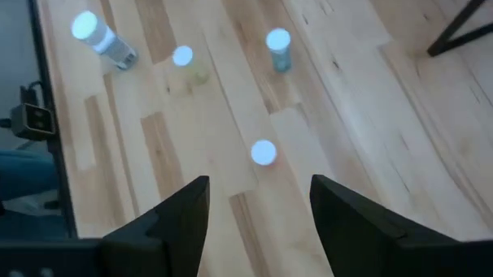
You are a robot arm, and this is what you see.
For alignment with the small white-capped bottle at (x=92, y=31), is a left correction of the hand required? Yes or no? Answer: Yes
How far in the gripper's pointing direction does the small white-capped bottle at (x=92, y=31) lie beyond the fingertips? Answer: 27.0 cm
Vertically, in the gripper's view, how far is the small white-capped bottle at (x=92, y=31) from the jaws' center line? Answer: 7.1 cm up
